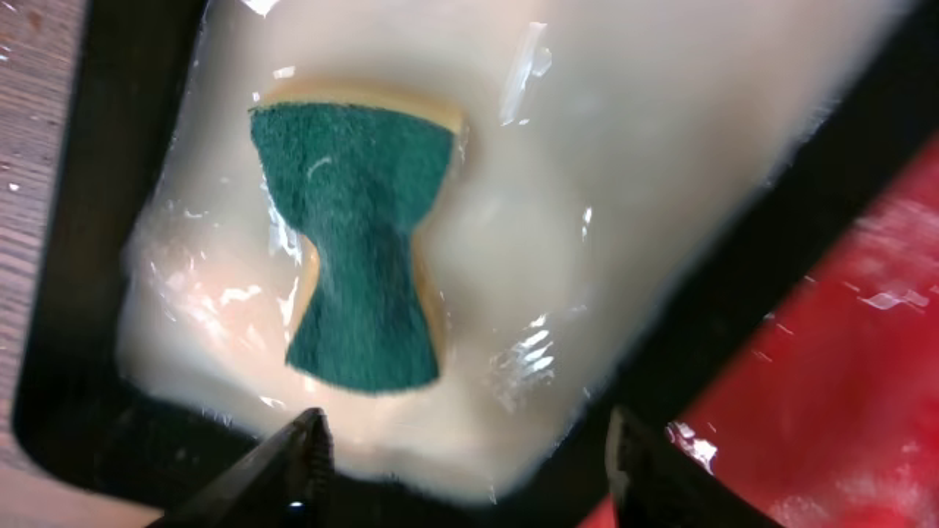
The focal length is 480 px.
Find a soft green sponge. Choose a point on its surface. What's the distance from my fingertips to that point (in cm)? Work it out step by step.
Where the fingertips would meet: pixel (467, 433), depth: about 9.5 cm
Soft green sponge: pixel (354, 140), depth: about 12.3 cm
Forward = object depth - fingertip depth = 12.3 - 9.5 = 2.8 cm
Right of the fingertips: about -2.9 cm
Down from the fingertips: about -6.6 cm
Distance = sqrt(forward^2 + right^2 + down^2) = sqrt(2.8^2 + (-2.9)^2 + (-6.6)^2) = 7.7 cm
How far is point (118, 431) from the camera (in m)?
0.177
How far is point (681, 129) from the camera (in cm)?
15.1
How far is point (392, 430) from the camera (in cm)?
20.1
